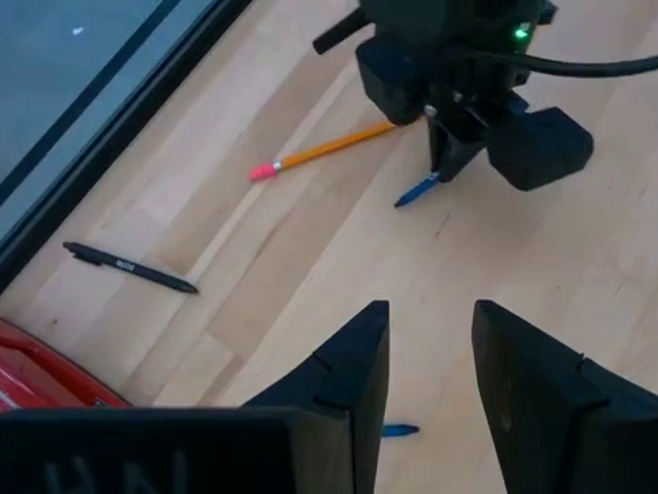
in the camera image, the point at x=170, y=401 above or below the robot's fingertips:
below
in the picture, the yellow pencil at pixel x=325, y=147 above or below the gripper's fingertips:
above
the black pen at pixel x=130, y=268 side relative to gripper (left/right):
left
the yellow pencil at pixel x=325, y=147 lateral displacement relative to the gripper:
7.1 cm to the left
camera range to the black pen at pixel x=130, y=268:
39.0 cm
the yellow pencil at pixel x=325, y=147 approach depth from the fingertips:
31.7 cm
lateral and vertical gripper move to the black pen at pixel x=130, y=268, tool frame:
24.1 cm to the left, 9.2 cm down
